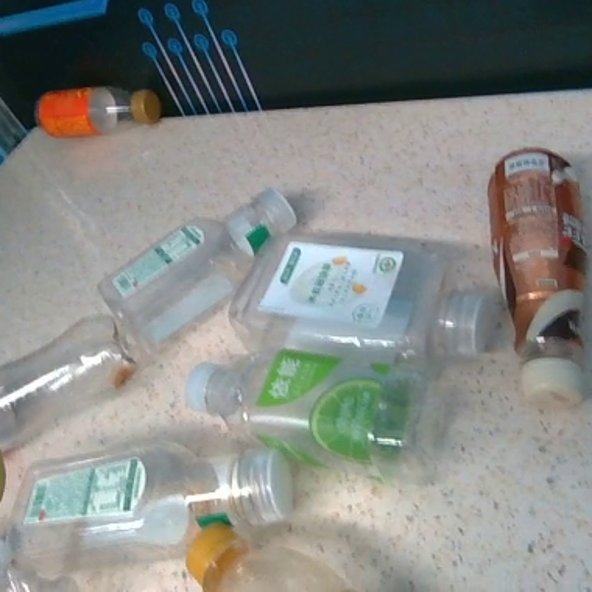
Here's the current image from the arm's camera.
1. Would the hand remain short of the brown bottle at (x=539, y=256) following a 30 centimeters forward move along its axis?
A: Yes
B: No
B
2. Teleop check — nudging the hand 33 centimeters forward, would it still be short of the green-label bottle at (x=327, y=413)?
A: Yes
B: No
B
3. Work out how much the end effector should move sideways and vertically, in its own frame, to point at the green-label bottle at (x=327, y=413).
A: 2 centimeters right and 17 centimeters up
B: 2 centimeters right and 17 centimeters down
B
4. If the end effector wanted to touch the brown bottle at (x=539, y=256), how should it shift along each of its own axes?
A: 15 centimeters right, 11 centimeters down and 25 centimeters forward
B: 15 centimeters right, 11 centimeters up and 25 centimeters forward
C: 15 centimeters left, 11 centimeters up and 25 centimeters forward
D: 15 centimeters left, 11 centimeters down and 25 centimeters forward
A
